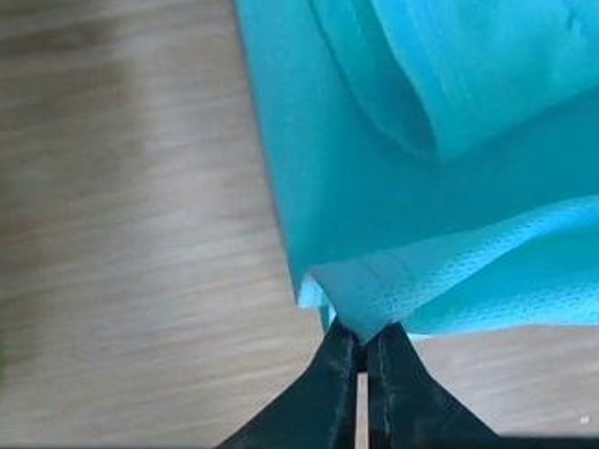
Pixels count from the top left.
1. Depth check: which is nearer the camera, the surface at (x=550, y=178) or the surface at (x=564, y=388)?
the surface at (x=550, y=178)
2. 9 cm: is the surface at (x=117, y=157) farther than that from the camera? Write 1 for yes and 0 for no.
1
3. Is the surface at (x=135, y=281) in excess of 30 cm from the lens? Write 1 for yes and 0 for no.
0
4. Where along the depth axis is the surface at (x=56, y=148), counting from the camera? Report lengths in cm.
20.8 cm
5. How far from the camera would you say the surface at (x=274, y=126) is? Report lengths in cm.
19.9 cm
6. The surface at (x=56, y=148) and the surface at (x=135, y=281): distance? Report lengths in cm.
4.8 cm
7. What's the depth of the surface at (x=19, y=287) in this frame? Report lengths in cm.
23.1 cm
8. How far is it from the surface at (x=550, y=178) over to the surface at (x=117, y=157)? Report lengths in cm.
12.2 cm
